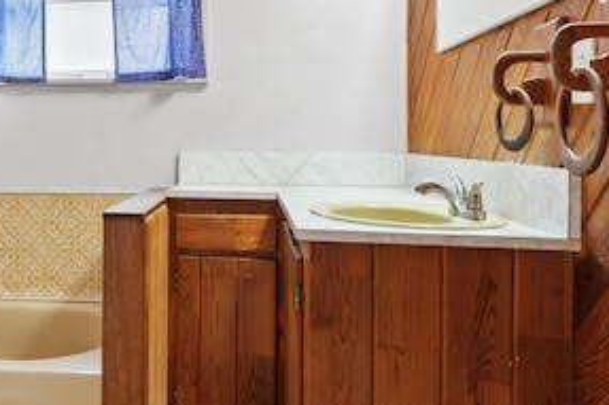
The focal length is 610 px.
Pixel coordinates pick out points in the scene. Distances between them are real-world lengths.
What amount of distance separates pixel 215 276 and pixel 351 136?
82cm

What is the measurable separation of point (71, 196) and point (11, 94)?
1.64ft

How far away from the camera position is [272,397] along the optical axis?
2176 millimetres

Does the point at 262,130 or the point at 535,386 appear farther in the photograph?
the point at 262,130

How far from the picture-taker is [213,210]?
2.12 metres

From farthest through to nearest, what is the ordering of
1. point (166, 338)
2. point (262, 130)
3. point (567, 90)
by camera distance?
1. point (262, 130)
2. point (166, 338)
3. point (567, 90)

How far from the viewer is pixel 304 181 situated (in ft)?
8.19

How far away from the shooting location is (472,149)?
1904 millimetres

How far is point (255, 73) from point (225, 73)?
0.39 ft

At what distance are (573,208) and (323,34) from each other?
1377 mm

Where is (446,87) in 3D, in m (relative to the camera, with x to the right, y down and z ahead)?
(0.44, -0.38, 2.12)

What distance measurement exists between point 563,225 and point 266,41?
143 centimetres

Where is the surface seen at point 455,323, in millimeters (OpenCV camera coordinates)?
(276, 229, 1316)

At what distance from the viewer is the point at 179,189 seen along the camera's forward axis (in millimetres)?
2172

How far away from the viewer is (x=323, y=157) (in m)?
2.50

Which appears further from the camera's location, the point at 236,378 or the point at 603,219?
the point at 236,378

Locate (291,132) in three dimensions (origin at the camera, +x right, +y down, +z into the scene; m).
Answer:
(-0.06, -0.29, 2.49)

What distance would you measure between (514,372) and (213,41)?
1642 mm

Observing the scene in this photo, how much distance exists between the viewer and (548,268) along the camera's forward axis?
1.33 m

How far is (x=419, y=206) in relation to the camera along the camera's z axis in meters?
1.87

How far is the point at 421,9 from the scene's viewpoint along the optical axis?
234 cm

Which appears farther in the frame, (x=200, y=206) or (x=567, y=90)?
(x=200, y=206)

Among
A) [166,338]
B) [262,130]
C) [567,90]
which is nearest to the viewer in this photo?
[567,90]
